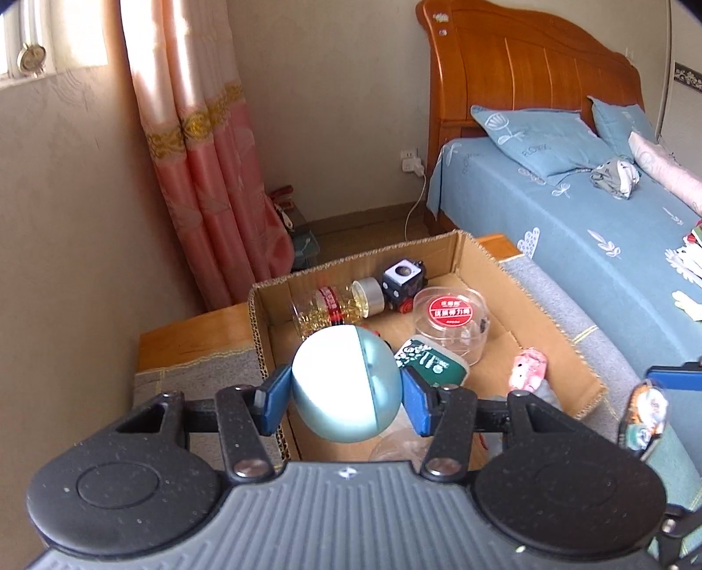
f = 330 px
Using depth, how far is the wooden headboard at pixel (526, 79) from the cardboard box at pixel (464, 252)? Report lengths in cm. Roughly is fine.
roughly 124 centimeters
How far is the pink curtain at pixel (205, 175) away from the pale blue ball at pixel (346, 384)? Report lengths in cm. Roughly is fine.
roughly 51 centimeters
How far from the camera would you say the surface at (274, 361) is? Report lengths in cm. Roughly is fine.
roughly 31 centimeters
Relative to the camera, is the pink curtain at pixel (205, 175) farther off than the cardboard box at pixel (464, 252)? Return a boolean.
true
